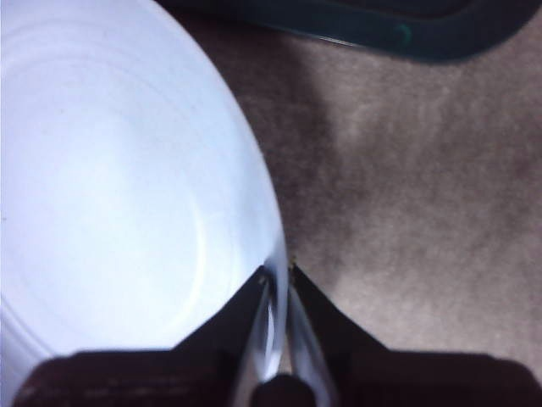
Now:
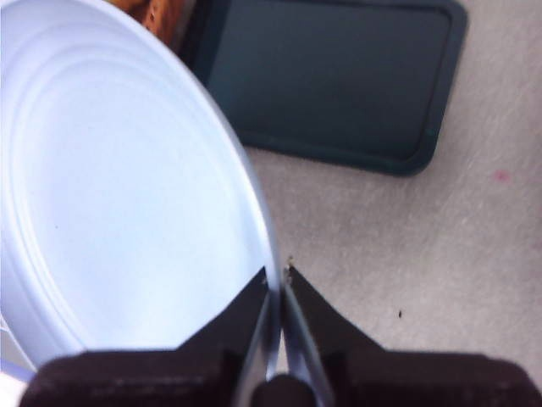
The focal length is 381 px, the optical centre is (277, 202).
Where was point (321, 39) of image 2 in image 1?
out of view
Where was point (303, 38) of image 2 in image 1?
out of view
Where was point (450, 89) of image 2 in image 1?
out of view
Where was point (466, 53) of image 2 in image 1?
out of view
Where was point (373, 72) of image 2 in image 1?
out of view
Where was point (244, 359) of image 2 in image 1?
on the gripper
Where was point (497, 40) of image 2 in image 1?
out of view
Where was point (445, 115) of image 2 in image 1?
out of view
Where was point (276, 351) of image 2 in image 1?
moved
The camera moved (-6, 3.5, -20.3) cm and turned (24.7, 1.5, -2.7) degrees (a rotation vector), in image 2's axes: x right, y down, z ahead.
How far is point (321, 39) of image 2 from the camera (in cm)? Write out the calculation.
In image 1: out of view, so can't triangulate
Depth ≈ 36.3 cm
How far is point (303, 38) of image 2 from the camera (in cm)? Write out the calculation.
In image 1: out of view, so can't triangulate
Depth ≈ 36.8 cm
